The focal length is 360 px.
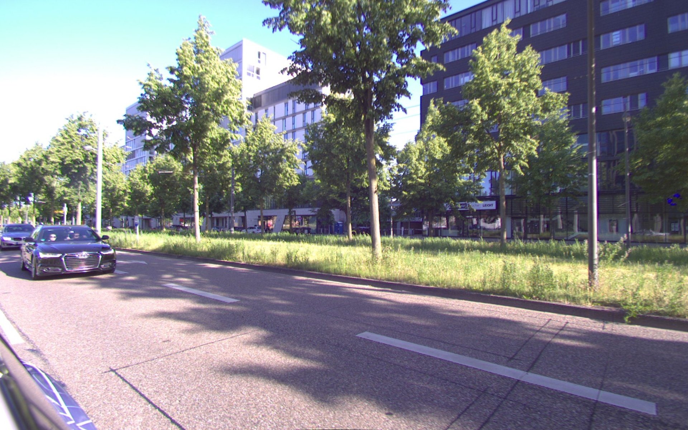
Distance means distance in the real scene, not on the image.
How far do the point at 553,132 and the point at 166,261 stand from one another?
1075 inches

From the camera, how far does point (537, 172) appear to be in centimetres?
2571

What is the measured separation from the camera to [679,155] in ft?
67.9

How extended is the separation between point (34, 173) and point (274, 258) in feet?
120

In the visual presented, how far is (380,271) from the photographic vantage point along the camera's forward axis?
9.12 m

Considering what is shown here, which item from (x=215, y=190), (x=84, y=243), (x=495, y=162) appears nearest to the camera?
(x=84, y=243)

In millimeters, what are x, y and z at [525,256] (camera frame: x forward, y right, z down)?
(15328, 8017, 1795)

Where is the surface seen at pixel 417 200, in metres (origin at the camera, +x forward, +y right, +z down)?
(30.59, 6.75, -1.08)

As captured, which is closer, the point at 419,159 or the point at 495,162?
the point at 495,162

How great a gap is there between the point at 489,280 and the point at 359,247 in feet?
46.8

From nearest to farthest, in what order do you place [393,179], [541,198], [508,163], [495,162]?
[495,162] < [508,163] < [541,198] < [393,179]

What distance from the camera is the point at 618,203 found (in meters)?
35.1

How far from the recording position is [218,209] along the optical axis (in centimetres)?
5833

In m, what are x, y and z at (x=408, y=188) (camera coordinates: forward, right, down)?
(31.15, 6.11, -2.15)

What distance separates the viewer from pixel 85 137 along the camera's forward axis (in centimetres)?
3125

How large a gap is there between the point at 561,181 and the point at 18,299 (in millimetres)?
28195

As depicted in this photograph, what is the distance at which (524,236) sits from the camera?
40453 mm

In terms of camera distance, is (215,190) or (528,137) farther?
(215,190)

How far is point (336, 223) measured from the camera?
65798 millimetres

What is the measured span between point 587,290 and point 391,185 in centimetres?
2656

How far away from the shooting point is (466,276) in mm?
8639

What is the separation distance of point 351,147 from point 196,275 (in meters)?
14.5

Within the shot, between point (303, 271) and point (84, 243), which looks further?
point (84, 243)
